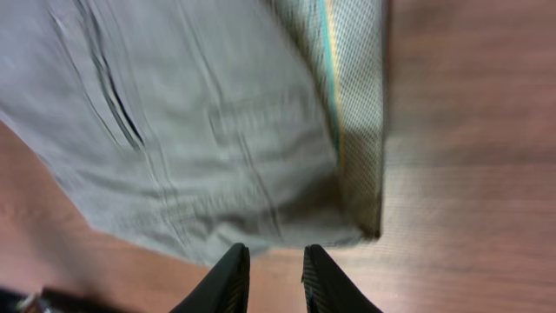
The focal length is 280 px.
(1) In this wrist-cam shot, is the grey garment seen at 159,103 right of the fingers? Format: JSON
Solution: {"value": false}
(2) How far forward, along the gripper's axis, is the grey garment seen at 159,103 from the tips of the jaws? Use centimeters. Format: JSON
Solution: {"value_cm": 11.3}
